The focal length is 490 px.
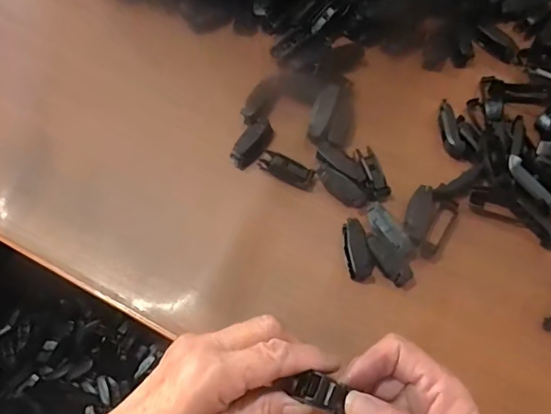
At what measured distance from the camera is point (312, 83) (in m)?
0.46

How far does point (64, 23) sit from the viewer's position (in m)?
0.50

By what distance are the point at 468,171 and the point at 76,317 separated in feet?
2.55

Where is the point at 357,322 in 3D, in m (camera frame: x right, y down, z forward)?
(0.065, 0.091, 0.388)

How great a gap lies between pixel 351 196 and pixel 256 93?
0.425ft

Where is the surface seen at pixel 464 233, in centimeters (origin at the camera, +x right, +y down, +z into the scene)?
(16.1, 2.3, 42.1)

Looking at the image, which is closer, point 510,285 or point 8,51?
point 510,285

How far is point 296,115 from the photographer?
0.45 metres

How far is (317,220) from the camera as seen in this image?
0.42 meters

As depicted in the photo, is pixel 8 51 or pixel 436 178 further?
pixel 8 51

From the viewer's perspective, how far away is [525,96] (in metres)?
0.46

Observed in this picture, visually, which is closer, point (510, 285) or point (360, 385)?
point (360, 385)

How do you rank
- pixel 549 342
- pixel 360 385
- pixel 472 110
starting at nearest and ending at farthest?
pixel 360 385 < pixel 549 342 < pixel 472 110

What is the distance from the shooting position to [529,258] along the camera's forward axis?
416 millimetres

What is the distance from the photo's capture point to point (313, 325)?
0.38 metres

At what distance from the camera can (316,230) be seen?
41.2cm

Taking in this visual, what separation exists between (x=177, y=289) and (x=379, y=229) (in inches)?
6.76

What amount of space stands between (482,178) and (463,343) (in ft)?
0.46

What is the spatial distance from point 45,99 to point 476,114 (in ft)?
1.33

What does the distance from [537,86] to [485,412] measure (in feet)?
0.94

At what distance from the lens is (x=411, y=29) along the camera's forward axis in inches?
18.90

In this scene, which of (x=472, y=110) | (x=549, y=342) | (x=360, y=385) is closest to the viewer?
(x=360, y=385)

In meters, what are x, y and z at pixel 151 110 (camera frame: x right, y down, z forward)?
(-0.117, -0.092, 0.468)
